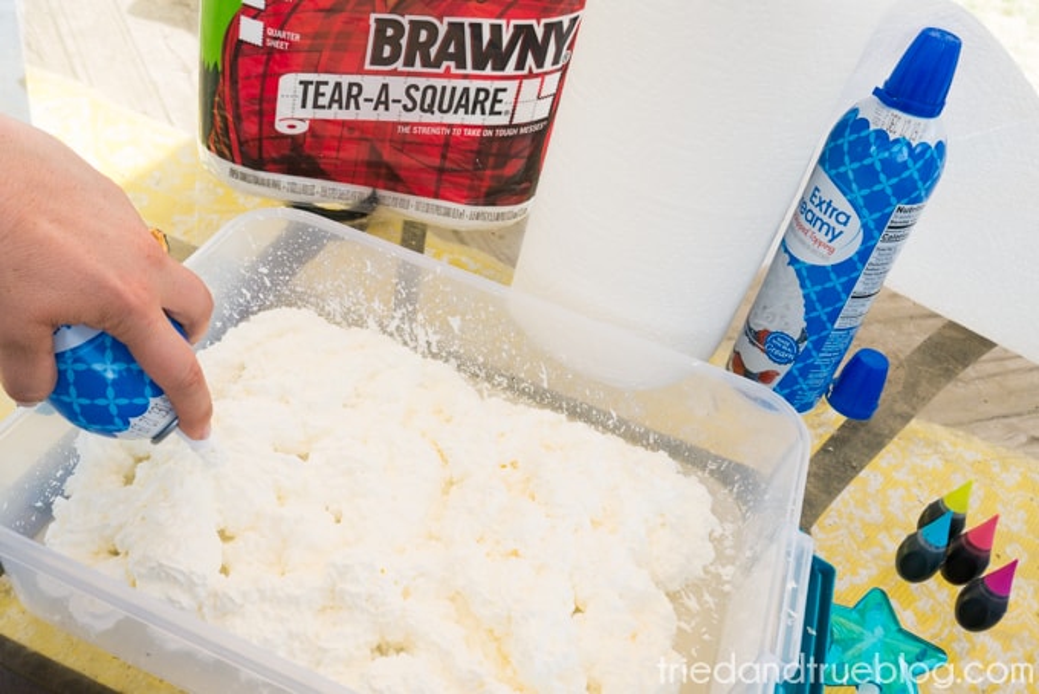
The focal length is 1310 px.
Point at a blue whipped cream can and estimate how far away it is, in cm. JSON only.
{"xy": [107, 387], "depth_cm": 61.0}
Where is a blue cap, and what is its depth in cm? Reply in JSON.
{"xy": [923, 75], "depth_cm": 70.8}
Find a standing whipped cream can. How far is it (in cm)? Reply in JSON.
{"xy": [848, 227], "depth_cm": 76.3}
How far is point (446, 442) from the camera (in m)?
0.762
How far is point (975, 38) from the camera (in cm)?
84.8
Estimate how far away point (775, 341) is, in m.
0.828
